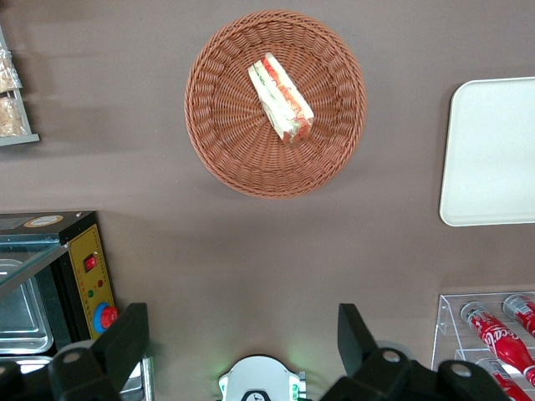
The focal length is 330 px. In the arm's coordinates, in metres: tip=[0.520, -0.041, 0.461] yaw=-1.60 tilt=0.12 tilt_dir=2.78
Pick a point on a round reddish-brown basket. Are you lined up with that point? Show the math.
Round reddish-brown basket: at (216, 141)
Going straight down, the gripper lands at: (270, 166)
Gap right in the picture ≈ -0.093 m
Gap up in the picture ≈ 0.047 m
Picture right, in the arm's axes = (cos(yaw), sin(yaw)) = (cos(-1.60), sin(-1.60)) = (-0.029, -1.000)
Picture up, in the arm's axes = (-sin(yaw), cos(yaw)) = (1.000, -0.029)
Move = gap right × picture right + gap up × picture up = -0.093 × (-0.029, -1.000) + 0.047 × (1.000, -0.029) = (0.050, 0.092) m
Goal = tip + move = (0.520, -0.041) + (0.050, 0.092) = (0.570, 0.051) m
Length of the move = √(0.050² + 0.092²) = 0.105 m
Lined up (within 0.02 m)? 0.105 ≥ 0.02, so no
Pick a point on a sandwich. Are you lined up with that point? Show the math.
Sandwich: at (281, 99)
Going straight down, the gripper lands at: (270, 166)
Gap right in the picture ≈ 0.020 m
Gap up in the picture ≈ 0.113 m
Picture right, in the arm's axes = (cos(yaw), sin(yaw)) = (cos(-1.60), sin(-1.60)) = (-0.029, -1.000)
Picture up, in the arm's axes = (-sin(yaw), cos(yaw)) = (1.000, -0.029)
Move = gap right × picture right + gap up × picture up = 0.020 × (-0.029, -1.000) + 0.113 × (1.000, -0.029) = (0.112, -0.023) m
Goal = tip + move = (0.520, -0.041) + (0.112, -0.023) = (0.632, -0.064) m
Length of the move = √(0.112² + (-0.023)²) = 0.114 m
Lined up (within 0.02 m)? 0.114 ≥ 0.02, so no
